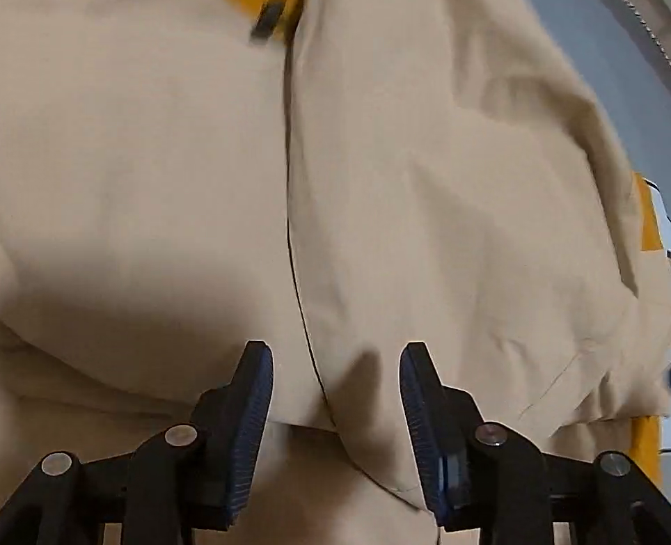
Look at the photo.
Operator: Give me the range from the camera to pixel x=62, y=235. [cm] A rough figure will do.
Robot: 11 cm
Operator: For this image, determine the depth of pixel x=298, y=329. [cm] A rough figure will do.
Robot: 15 cm
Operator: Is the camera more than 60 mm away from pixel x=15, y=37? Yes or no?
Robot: Yes
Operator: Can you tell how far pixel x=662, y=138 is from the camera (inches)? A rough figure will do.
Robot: 23 in
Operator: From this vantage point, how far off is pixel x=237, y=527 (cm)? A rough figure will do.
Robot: 14 cm
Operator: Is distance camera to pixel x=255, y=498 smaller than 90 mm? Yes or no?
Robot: No
